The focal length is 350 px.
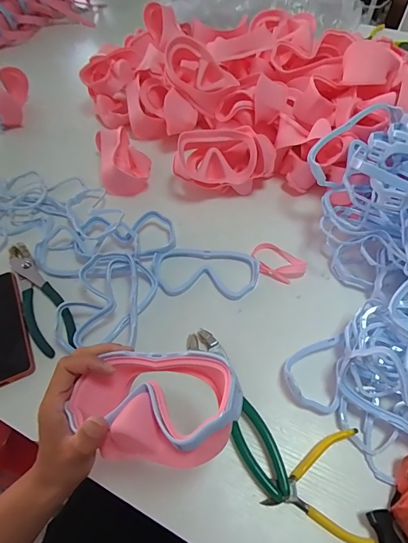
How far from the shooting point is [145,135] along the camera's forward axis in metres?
0.69

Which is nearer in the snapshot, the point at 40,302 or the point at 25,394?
the point at 25,394

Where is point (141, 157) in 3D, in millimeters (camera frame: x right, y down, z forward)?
(-108, -198, 609)

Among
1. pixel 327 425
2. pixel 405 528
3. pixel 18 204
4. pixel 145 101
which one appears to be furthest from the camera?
pixel 145 101

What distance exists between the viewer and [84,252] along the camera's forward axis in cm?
52.9

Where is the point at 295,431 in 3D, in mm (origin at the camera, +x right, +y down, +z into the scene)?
(109, 189, 415)

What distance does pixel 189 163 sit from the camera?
1.915ft

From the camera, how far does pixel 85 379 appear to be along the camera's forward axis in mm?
322

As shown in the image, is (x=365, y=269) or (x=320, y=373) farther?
(x=365, y=269)

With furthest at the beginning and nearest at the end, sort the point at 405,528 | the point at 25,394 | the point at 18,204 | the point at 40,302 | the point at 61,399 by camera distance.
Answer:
the point at 18,204, the point at 40,302, the point at 25,394, the point at 405,528, the point at 61,399

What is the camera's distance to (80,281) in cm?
51.4

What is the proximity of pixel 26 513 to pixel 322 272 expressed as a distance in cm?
44.8

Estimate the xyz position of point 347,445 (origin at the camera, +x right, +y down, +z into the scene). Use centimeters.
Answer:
(16.0, 19.4, 39.2)

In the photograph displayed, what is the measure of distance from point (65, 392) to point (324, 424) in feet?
0.95

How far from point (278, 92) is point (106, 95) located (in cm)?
35.0

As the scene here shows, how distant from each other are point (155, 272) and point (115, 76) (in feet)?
1.45

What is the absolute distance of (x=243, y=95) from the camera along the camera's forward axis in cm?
59.0

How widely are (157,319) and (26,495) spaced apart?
24.1 cm

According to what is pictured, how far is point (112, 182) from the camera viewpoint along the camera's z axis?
57.9cm

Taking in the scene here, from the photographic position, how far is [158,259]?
520 millimetres

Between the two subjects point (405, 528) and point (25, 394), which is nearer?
point (405, 528)

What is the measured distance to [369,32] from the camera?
36.57 inches

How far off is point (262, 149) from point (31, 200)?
398mm
